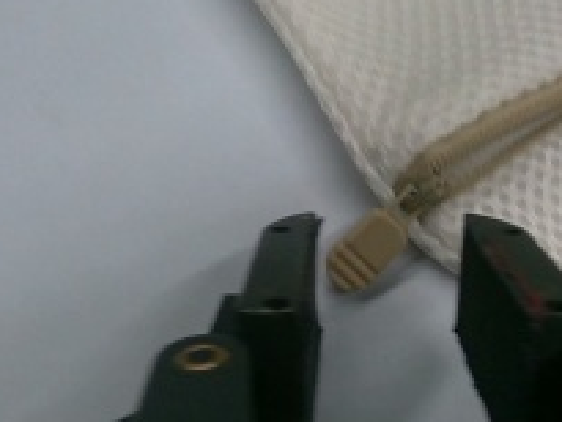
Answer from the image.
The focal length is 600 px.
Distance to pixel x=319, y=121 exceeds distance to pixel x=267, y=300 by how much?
About 7.5 cm.
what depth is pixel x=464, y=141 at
About 11.7 cm.
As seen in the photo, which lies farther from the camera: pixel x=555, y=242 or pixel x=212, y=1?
Pixel x=212, y=1.
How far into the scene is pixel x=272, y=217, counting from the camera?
About 14.2 cm.
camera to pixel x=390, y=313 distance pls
About 13.4 cm.
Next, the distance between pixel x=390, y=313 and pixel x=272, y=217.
About 3.5 cm.
